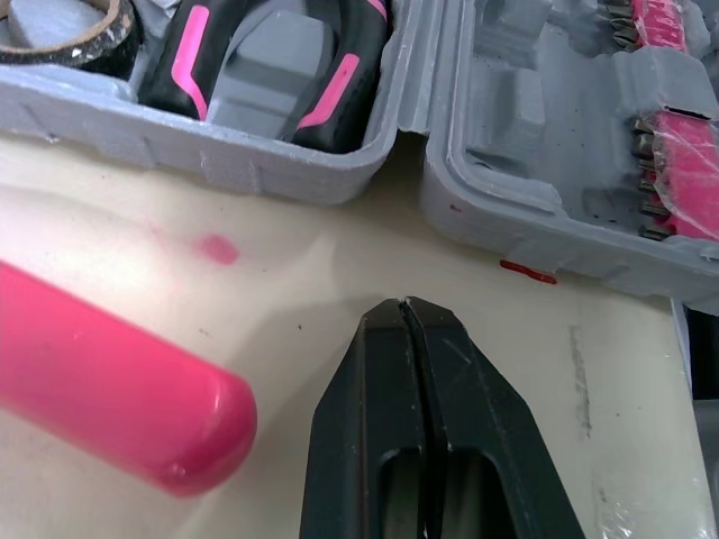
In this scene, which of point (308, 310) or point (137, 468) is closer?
point (137, 468)

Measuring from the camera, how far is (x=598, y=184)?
12.0 centimetres

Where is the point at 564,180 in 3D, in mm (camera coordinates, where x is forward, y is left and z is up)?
(120, -55, 26)

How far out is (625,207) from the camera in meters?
0.116

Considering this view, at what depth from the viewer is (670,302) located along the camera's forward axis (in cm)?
11.3

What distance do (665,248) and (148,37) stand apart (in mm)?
130

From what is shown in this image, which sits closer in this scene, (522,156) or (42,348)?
(42,348)

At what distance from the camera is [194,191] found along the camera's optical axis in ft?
0.343

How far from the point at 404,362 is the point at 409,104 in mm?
62

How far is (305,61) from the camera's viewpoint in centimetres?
11.5

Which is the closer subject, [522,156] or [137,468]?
[137,468]

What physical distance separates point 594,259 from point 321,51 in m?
0.087

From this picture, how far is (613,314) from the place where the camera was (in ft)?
0.360

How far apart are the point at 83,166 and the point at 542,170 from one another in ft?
0.380

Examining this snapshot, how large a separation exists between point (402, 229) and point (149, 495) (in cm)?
7.6

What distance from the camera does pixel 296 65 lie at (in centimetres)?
11.4

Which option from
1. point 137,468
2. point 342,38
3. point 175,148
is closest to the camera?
point 137,468

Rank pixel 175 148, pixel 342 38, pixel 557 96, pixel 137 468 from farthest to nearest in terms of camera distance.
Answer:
1. pixel 557 96
2. pixel 342 38
3. pixel 175 148
4. pixel 137 468

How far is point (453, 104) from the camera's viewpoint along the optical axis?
0.102 m

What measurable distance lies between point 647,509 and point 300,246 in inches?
3.70

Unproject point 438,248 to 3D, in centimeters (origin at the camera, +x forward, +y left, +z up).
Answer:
(11.0, -1.9, 0.6)

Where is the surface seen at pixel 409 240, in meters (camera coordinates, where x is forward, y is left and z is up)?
(0.110, -0.012, 0.008)

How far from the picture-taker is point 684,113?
121 mm
